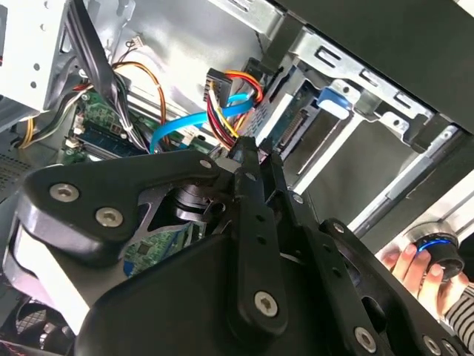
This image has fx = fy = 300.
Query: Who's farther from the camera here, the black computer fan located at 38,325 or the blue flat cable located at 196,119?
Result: The black computer fan.
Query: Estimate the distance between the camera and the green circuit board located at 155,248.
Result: Around 41.4 cm.
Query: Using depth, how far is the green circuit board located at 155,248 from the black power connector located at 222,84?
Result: Around 31.0 cm.
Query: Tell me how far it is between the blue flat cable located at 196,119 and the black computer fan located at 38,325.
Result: Around 30.0 cm.
